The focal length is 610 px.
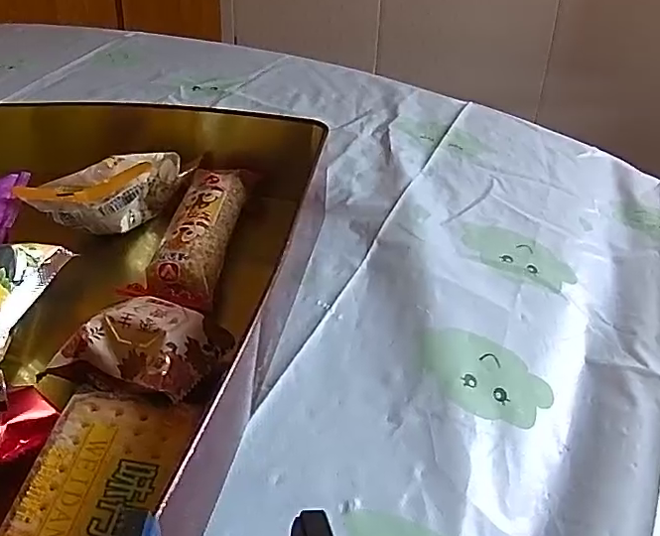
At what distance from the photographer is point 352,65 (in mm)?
1434

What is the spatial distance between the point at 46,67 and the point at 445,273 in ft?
1.42

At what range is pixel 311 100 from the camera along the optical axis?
0.45 m

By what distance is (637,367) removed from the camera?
269 millimetres

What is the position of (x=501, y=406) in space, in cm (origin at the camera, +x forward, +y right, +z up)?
(24.2, 7.2, -5.5)

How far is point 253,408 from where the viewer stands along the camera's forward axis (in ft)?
0.75

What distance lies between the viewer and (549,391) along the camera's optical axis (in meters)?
0.25

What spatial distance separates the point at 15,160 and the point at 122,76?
165 millimetres

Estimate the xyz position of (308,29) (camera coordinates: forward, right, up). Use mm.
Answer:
(1429, -35, 590)

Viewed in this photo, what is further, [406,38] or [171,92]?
[406,38]

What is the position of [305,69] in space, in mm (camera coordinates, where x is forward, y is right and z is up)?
(506, -17, 170)

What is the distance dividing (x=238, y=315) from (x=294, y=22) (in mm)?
1329

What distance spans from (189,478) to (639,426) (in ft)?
0.65

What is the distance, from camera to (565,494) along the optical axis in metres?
0.21

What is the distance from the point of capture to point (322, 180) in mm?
300

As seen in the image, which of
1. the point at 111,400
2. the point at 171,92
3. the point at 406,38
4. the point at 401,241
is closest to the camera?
the point at 111,400

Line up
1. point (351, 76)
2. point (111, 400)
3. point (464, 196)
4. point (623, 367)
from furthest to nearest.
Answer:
point (351, 76)
point (464, 196)
point (623, 367)
point (111, 400)

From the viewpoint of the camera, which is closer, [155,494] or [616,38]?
[155,494]

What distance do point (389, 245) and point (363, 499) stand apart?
14.7 cm

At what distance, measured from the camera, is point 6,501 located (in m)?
0.18

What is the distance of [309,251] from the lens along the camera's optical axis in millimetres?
294

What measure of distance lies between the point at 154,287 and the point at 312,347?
0.07 meters

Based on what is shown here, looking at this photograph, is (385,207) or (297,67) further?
(297,67)
